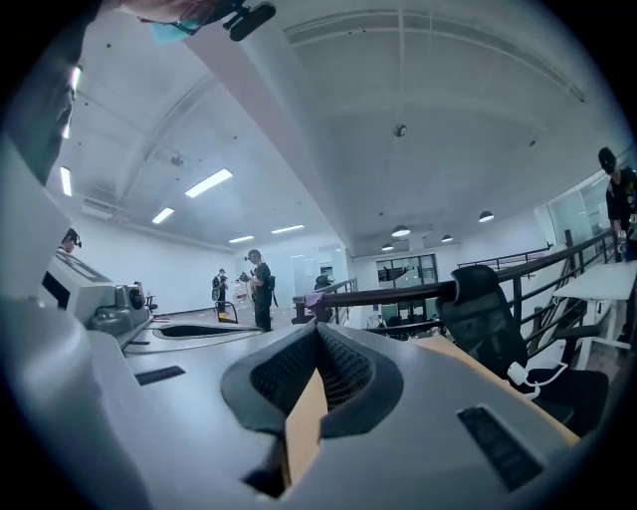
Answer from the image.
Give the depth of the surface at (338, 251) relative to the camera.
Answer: 17.7 feet, roughly.
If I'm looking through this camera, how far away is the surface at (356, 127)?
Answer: It's about 6.5 feet away.
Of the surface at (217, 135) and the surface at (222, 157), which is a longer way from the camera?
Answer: The surface at (222, 157) is the farther one.
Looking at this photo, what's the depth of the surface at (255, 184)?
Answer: Estimated at 10.7 feet.
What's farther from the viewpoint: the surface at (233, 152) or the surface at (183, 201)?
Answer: the surface at (183, 201)
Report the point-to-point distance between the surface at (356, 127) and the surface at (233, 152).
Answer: Roughly 7.5 feet in a straight line.
